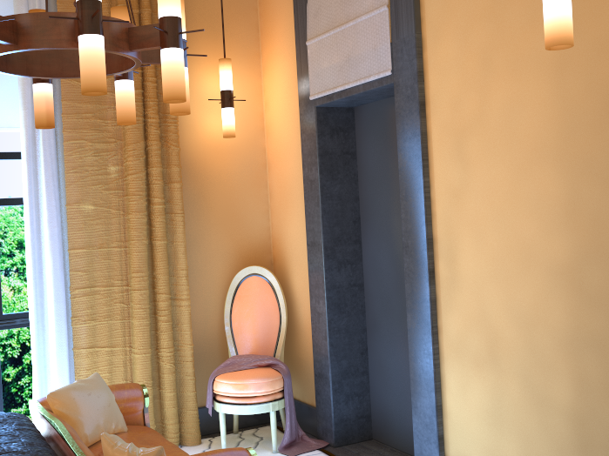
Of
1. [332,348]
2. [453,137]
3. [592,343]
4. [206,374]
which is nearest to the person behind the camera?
[592,343]

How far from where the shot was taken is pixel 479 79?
357cm

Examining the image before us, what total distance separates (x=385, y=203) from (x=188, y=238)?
4.68ft

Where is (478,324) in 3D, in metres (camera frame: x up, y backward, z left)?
(-0.46, -3.68, -0.83)

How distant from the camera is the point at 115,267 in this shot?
492cm

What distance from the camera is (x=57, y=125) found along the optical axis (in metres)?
4.83

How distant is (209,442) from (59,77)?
2.78 meters

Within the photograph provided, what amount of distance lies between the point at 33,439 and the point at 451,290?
2.06 meters

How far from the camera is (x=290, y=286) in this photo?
5.38 meters

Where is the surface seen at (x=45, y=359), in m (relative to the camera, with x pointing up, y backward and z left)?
(-0.82, -4.78, 1.60)

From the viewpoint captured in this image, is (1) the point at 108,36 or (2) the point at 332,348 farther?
(2) the point at 332,348

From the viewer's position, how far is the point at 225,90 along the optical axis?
5.18 m

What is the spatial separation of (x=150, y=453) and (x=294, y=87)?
2967 mm

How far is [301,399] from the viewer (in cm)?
535

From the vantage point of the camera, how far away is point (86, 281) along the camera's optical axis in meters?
4.82

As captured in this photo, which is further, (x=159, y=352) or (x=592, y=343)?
(x=159, y=352)

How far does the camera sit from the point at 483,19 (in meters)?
3.53

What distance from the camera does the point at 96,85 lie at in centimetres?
261

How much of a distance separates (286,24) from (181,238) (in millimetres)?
1609

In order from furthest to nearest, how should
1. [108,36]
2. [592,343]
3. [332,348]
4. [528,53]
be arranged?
1. [332,348]
2. [528,53]
3. [592,343]
4. [108,36]

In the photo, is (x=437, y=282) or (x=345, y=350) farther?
(x=345, y=350)

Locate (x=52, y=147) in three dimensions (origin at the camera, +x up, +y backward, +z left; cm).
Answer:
(50, -473, 155)

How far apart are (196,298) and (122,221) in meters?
0.77
